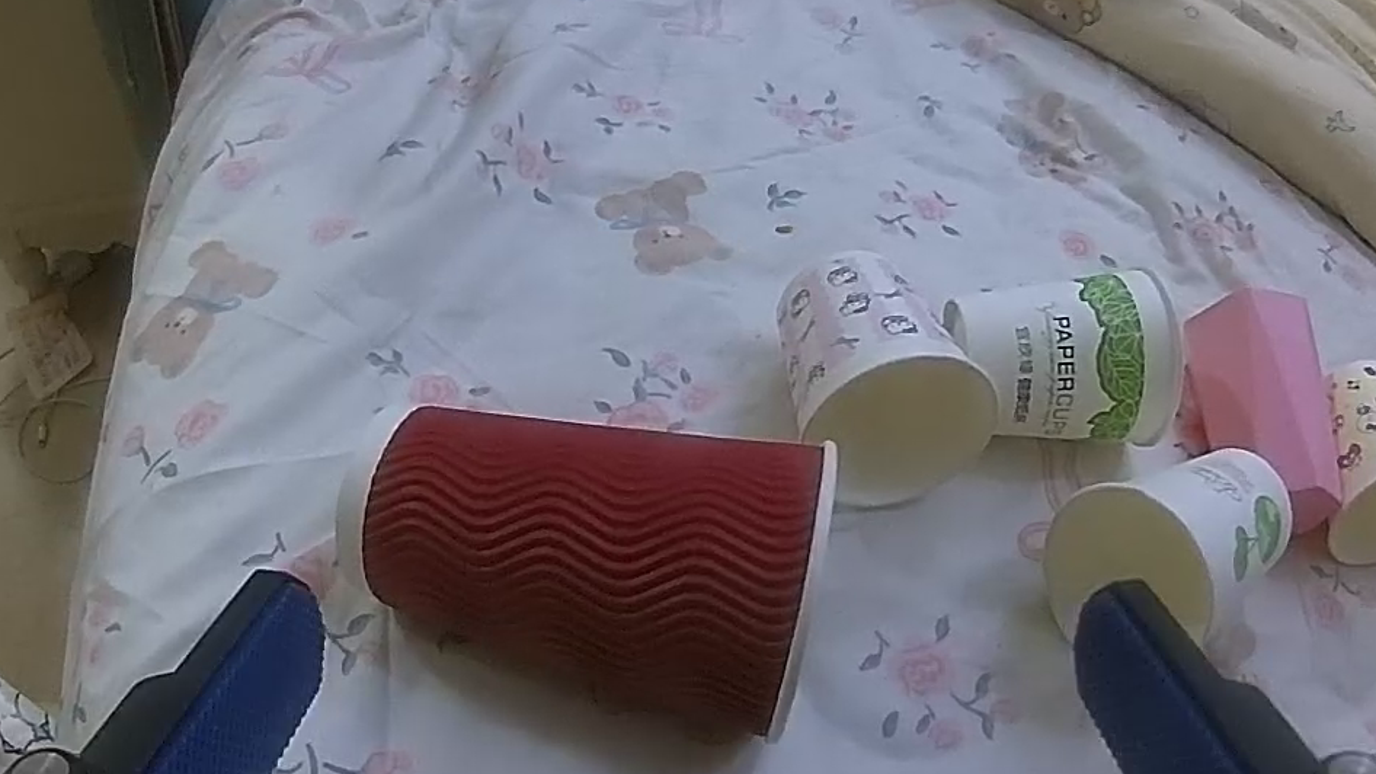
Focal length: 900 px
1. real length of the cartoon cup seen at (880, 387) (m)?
approximately 0.091 metres
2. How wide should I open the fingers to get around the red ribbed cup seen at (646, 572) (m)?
approximately 0.071 metres
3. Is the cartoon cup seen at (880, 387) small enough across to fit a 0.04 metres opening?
no
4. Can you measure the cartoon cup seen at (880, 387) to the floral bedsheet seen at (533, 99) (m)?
approximately 0.247 metres
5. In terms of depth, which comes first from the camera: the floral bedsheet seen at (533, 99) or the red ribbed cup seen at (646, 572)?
the red ribbed cup
